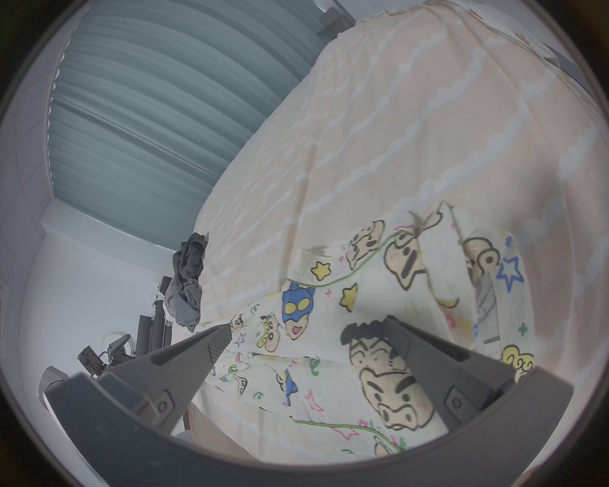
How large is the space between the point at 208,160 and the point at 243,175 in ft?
3.531

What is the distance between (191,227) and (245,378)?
2292mm

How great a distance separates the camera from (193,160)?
127.9cm

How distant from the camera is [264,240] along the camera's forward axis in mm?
306

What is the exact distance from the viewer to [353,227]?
176mm

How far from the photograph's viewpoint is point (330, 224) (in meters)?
0.201

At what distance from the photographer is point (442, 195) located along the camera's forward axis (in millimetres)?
110

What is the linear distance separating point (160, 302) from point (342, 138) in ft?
9.112

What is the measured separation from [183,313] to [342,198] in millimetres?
595

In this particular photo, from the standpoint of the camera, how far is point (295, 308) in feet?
0.521

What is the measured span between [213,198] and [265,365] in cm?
113.8

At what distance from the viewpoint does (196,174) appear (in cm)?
139.1

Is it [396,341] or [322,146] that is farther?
[322,146]

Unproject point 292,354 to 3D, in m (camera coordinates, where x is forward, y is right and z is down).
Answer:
(0.137, -0.011, 0.104)

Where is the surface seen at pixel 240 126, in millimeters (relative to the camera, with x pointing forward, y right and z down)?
(1158, -542, -996)

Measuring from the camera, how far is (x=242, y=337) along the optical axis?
0.211 m

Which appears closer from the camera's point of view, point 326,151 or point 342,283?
point 342,283

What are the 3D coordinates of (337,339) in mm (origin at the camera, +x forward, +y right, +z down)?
(102, 23, 66)

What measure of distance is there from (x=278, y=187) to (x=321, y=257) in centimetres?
22.0

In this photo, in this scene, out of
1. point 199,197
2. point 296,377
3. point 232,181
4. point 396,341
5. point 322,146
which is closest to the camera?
point 396,341

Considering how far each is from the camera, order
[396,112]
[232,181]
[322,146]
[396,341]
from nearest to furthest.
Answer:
[396,341] < [396,112] < [322,146] < [232,181]

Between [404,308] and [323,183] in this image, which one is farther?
[323,183]

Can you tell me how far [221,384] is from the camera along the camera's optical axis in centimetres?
24.0
